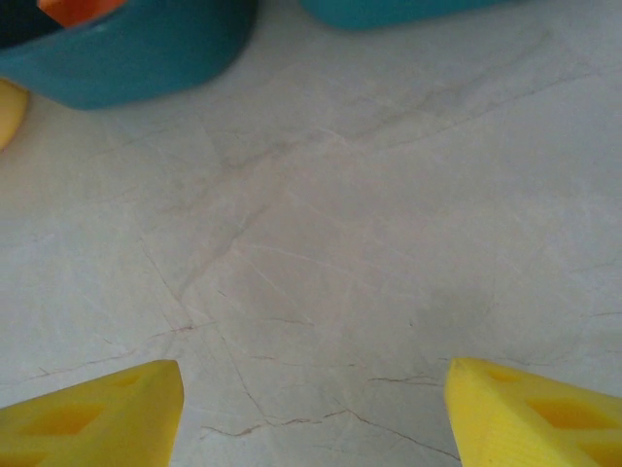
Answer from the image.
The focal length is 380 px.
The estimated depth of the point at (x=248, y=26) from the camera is 7.8 inches.
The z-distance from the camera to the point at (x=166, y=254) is 7.7 inches.
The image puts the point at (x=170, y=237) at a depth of 7.8 inches.
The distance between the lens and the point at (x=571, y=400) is 2.7 inches.
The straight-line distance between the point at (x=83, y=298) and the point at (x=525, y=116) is 9.2 inches.
